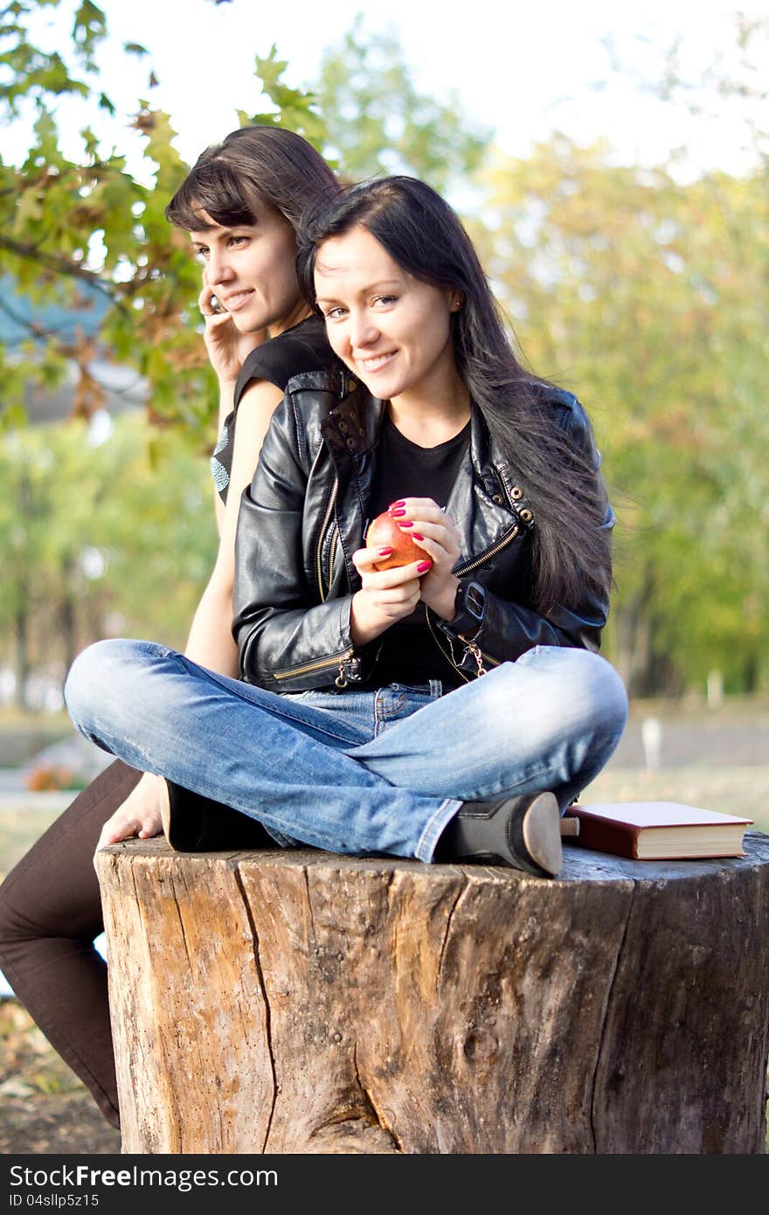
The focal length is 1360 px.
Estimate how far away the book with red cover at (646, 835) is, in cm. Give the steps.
Opposite edges: (562, 824), (753, 824)
Real span ≈ 37.4 cm
Span in pixels = 753 − 562 = 191 px
Depth = focal length × real span ÷ span in pixels = 1360 × 37.4 ÷ 191 = 266.3 cm
